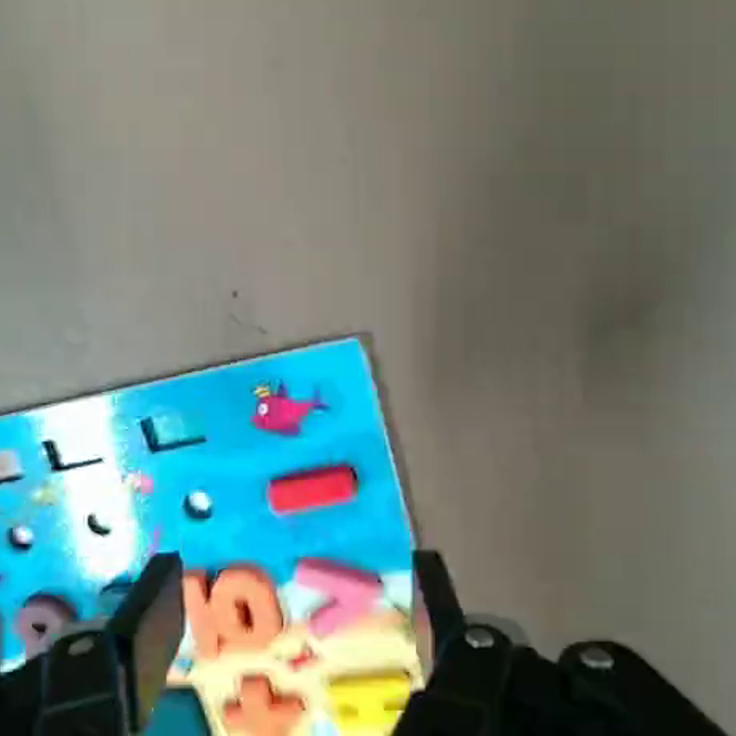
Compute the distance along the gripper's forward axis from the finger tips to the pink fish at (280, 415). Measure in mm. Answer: The pink fish at (280, 415) is 86 mm ahead.
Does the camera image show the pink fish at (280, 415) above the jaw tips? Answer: Yes.
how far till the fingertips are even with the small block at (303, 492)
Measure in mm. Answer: 85 mm more.
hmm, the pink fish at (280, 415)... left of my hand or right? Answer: Left!
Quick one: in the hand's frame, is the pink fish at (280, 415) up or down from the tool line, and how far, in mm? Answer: It's 21 mm up.
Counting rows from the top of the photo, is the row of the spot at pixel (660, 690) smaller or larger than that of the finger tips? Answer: The row number is larger for the spot at pixel (660, 690).
